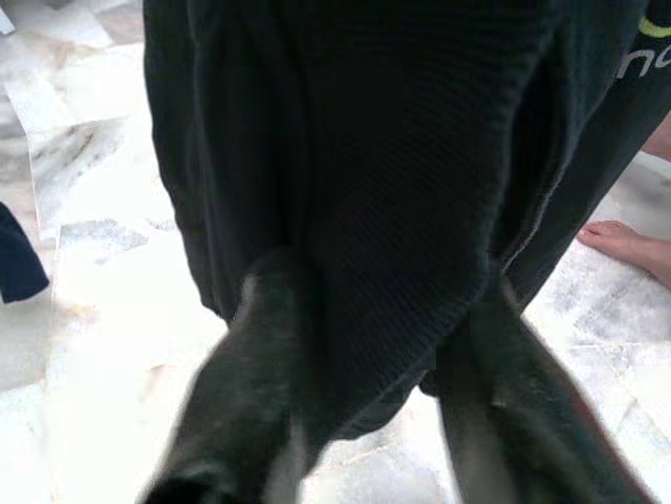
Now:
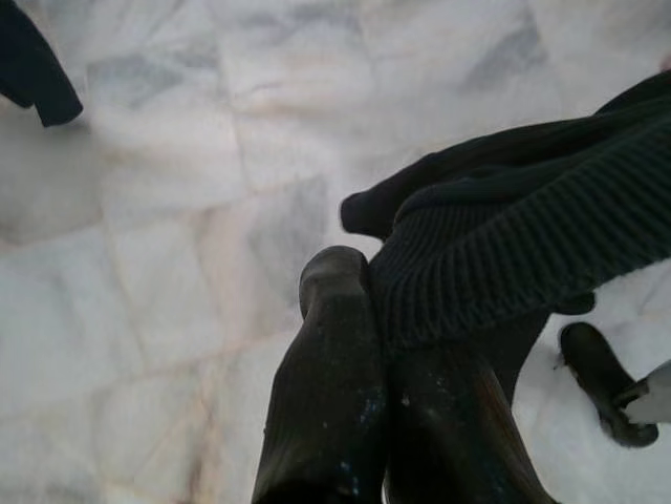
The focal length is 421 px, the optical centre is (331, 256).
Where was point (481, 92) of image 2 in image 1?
hidden
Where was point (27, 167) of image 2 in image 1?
out of view
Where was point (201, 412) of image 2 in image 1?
out of view
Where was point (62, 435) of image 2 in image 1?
out of view
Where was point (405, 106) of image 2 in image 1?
hidden
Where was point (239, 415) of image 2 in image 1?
out of view
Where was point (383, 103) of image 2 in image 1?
hidden
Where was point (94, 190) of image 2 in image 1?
[43, 345]
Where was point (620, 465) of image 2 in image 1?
out of view
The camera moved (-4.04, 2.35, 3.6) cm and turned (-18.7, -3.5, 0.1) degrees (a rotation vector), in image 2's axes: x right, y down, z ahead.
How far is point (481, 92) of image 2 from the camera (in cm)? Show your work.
Match in image 1: hidden, so can't triangulate
Estimated depth ~ 72.0 cm
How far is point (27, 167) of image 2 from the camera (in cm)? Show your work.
Match in image 1: out of view, so can't triangulate
Estimated depth ~ 77.2 cm
